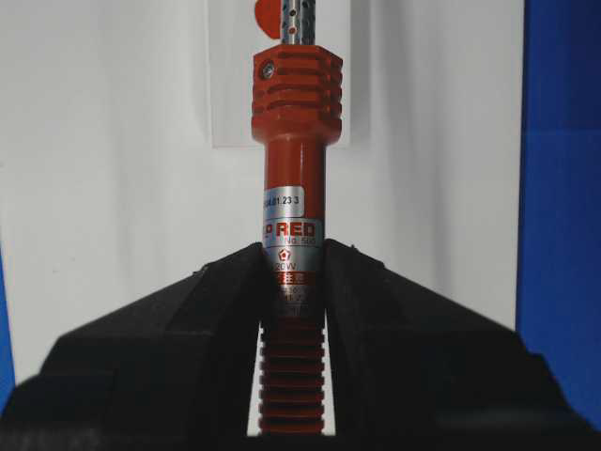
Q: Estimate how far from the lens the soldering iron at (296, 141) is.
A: 155 mm
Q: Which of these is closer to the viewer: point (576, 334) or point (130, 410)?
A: point (130, 410)
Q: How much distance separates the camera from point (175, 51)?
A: 243 mm
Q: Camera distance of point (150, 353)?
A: 78 mm
